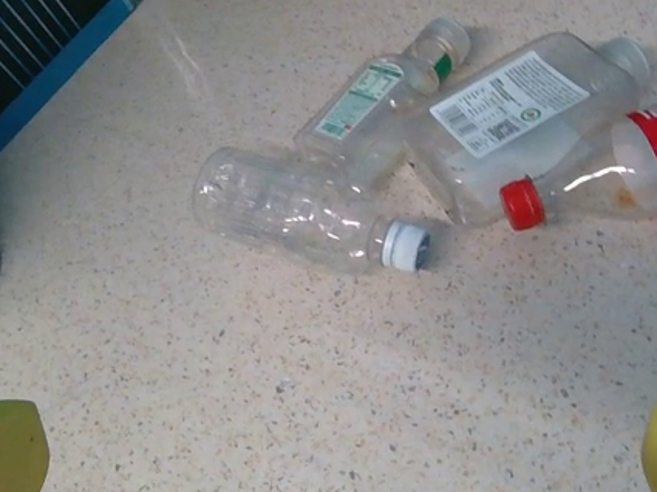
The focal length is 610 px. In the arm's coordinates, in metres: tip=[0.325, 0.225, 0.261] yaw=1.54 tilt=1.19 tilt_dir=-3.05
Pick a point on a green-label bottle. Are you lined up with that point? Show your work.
Green-label bottle: pixel (377, 95)
Going straight down, the gripper lands: below the image
Error right in the image ~ -0.025 m
Error up in the image ~ 0.303 m
Image right, in the arm's axes = (cos(yaw), sin(yaw)) = (cos(1.54), sin(1.54)) = (0.031, 1.000)
Image up, in the arm's axes = (-sin(yaw), cos(yaw)) = (-1.000, 0.031)
Move = error right * image right + error up * image up = -0.025 * (0.031, 1.000) + 0.303 * (-1.000, 0.031) = (-0.304, -0.016) m
Goal = tip + move = (0.325, 0.225) + (-0.304, -0.016) = (0.021, 0.209) m
Length of the move = sqrt((-0.304)**2 + (-0.016)**2) = 0.304 m
Lined up (within 0.02 m)? 0.304 >= 0.02, so no
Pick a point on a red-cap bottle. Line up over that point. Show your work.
Red-cap bottle: pixel (648, 161)
Going straight down, the gripper lands: below the image
Error right in the image ~ 0.120 m
Error up in the image ~ 0.199 m
Image right, in the arm's axes = (cos(yaw), sin(yaw)) = (cos(1.54), sin(1.54)) = (0.031, 1.000)
Image up, in the arm's axes = (-sin(yaw), cos(yaw)) = (-1.000, 0.031)
Move = error right * image right + error up * image up = 0.120 * (0.031, 1.000) + 0.199 * (-1.000, 0.031) = (-0.195, 0.126) m
Goal = tip + move = (0.325, 0.225) + (-0.195, 0.126) = (0.130, 0.351) m
Length of the move = sqrt((-0.195)**2 + 0.126**2) = 0.232 m
Already lined up (within 0.02 m)? 0.232 >= 0.02, so no
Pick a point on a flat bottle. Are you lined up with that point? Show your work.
Flat bottle: pixel (517, 110)
Going straight down, the gripper lands: below the image
Error right in the image ~ 0.063 m
Error up in the image ~ 0.267 m
Image right, in the arm's axes = (cos(yaw), sin(yaw)) = (cos(1.54), sin(1.54)) = (0.031, 1.000)
Image up, in the arm's axes = (-sin(yaw), cos(yaw)) = (-1.000, 0.031)
Move = error right * image right + error up * image up = 0.063 * (0.031, 1.000) + 0.267 * (-1.000, 0.031) = (-0.265, 0.071) m
Goal = tip + move = (0.325, 0.225) + (-0.265, 0.071) = (0.060, 0.296) m
Length of the move = sqrt((-0.265)**2 + 0.071**2) = 0.274 m
Lined up (within 0.02 m)? 0.274 >= 0.02, so no
